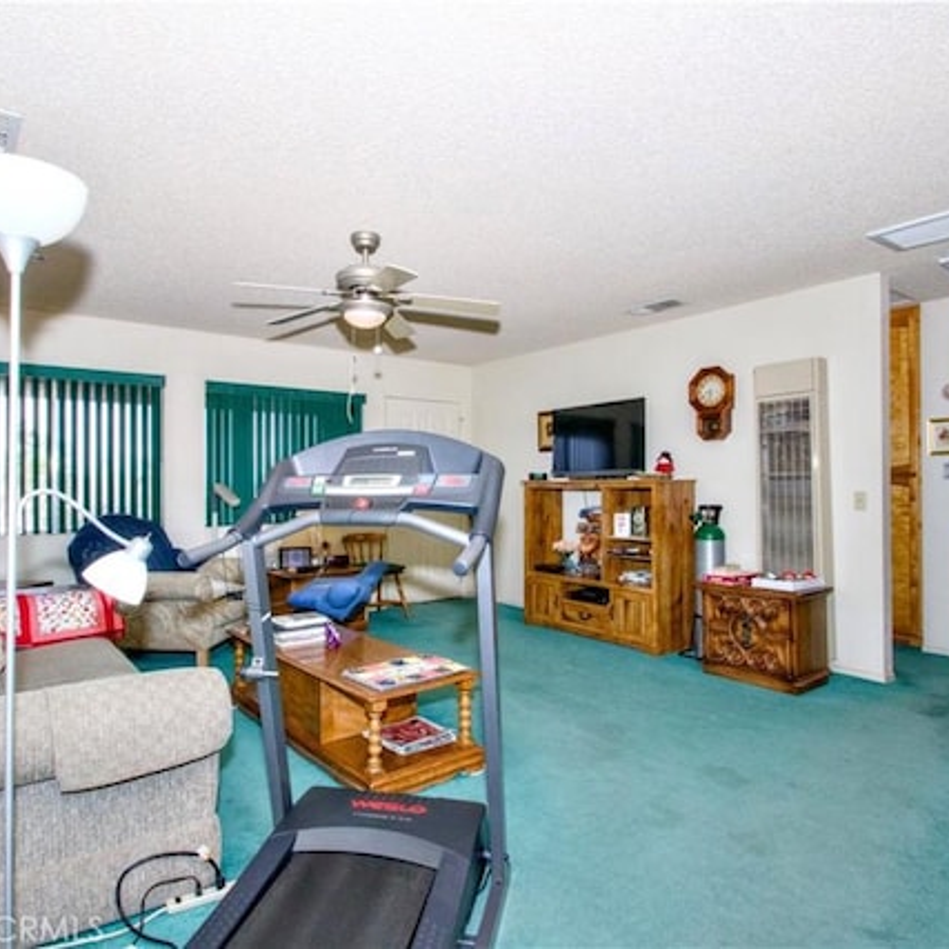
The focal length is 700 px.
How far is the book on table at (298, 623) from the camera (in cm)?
346.1
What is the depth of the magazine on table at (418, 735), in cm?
292.8
